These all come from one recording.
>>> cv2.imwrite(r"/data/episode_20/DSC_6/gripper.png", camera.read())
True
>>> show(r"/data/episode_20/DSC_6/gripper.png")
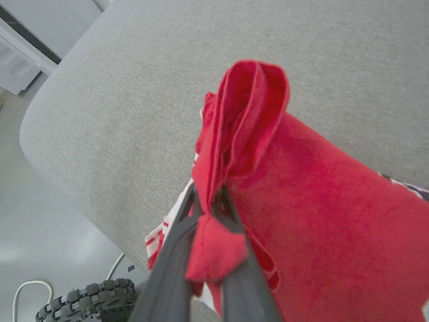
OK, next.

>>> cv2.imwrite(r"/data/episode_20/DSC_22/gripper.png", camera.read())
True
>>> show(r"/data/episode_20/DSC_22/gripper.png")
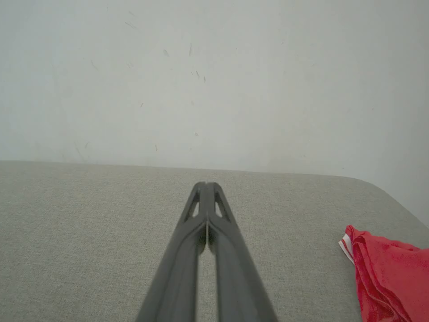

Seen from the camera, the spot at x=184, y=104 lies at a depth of six hundred eleven millimetres.
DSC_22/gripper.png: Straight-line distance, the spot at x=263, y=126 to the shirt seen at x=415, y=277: four hundred fifty-seven millimetres.
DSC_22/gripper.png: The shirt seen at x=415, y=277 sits two hundred fifteen millimetres from the camera.
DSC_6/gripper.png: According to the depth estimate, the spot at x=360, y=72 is one hundred eighty-three millimetres from the camera.
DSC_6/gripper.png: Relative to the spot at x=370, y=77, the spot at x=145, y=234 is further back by forty-eight millimetres.
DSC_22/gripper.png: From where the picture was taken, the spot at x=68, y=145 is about seven hundred millimetres away.
